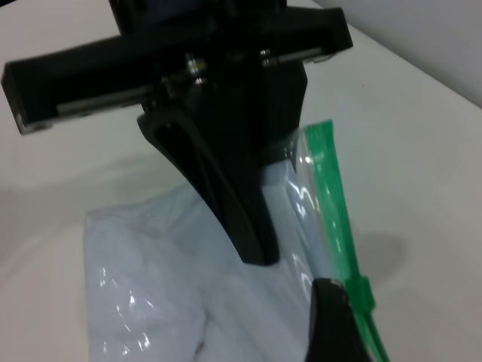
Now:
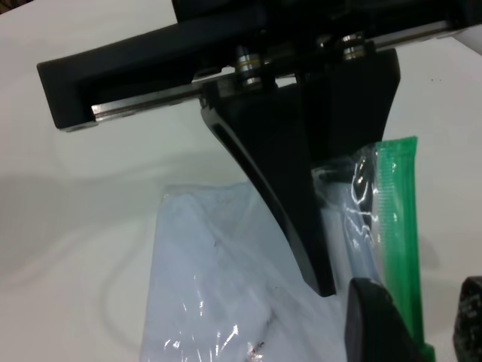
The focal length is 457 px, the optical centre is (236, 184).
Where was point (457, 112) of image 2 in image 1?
[384, 113]
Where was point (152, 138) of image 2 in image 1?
[105, 148]
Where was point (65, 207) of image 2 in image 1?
[22, 219]
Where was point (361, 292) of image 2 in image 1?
on the gripper
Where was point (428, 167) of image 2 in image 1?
[359, 164]
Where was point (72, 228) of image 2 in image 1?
[30, 239]
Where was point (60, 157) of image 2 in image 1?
[15, 171]
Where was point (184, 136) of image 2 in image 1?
[137, 146]
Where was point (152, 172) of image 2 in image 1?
[107, 181]
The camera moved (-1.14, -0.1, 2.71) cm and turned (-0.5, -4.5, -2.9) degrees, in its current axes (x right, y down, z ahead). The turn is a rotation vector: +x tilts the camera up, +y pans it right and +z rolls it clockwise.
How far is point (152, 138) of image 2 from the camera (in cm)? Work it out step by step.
Same point in image 1: (105, 148)
Lens distortion: small
Without the rotation = (105, 148) rotated by (0.5, 4.5, 2.9) degrees = (145, 139)
Disparity in x = 145 − 152 = -7 px, too small to triangulate
Depth ≈ 43.6 cm
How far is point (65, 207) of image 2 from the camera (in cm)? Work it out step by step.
Same point in image 1: (22, 219)
Lens distortion: small
Without the rotation = (22, 219) rotated by (0.5, 4.5, 2.9) degrees = (63, 204)
Disparity in y = 204 − 207 = -3 px, too small to triangulate
Depth ≈ 40.5 cm
